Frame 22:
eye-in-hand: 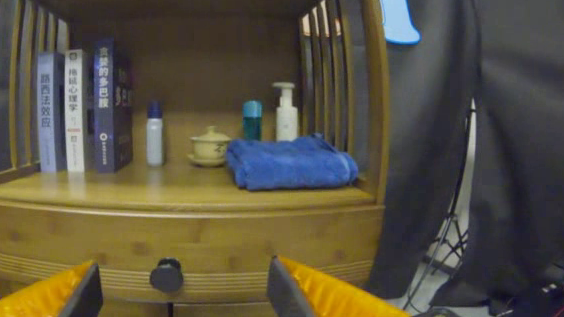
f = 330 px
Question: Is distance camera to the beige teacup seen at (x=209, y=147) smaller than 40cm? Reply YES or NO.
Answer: NO

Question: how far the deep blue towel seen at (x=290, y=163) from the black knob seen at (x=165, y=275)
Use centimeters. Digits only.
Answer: 23.2

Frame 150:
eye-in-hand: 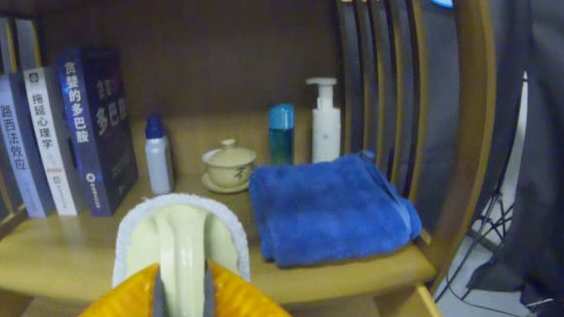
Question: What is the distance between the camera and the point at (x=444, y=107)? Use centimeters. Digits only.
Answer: 71.3

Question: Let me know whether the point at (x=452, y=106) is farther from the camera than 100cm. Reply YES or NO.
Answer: NO

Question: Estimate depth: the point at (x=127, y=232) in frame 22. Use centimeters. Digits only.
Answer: 33.5

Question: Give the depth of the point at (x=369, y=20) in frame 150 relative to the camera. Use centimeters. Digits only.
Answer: 40.4

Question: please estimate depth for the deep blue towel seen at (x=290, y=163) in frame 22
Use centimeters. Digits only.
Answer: 45.0

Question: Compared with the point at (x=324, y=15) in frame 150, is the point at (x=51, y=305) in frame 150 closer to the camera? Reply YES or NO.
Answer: YES

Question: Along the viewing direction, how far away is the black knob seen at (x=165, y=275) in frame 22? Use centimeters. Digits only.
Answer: 32.5

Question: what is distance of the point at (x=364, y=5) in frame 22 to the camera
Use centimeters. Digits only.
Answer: 41.0

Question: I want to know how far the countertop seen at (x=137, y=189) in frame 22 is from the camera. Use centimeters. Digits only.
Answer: 41.4

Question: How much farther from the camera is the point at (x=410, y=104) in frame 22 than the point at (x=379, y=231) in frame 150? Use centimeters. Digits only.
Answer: 59.6

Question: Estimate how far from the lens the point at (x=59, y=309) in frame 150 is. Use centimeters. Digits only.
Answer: 33.9

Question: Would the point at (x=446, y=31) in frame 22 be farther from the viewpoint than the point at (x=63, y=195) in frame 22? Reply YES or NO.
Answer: YES

